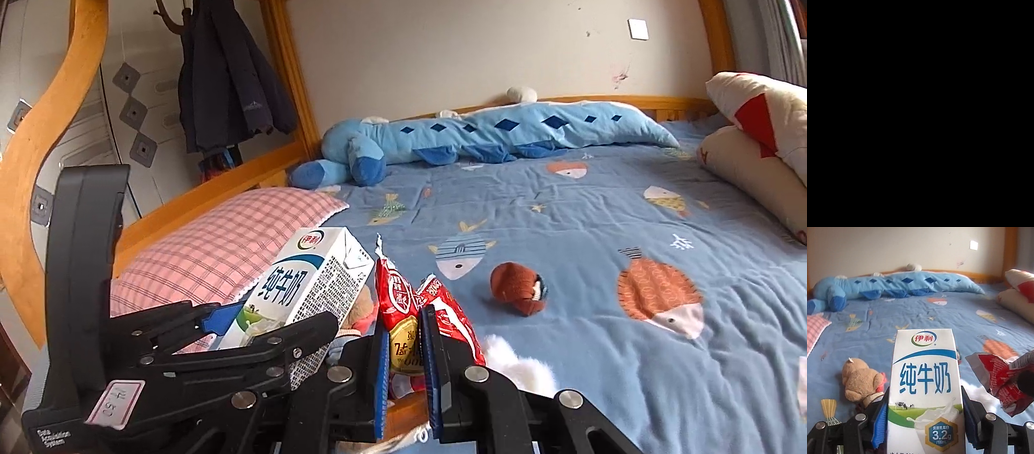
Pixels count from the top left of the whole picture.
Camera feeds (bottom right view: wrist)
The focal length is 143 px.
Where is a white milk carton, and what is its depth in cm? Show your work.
Pixel: (925, 396)
Edge pixels: (888, 399), (961, 396)
Span in the image = √((961 - 888)² + (399 - 396)²) = 73 px
Real span ≈ 5.1 cm
Depth = focal length · real span / span in the image = 143 · 5.1 / 73 = 10.0 cm
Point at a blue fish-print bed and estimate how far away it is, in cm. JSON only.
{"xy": [948, 320], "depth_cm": 66.8}
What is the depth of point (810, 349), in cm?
42.0
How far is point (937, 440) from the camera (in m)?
0.079
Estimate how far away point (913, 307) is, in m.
0.805
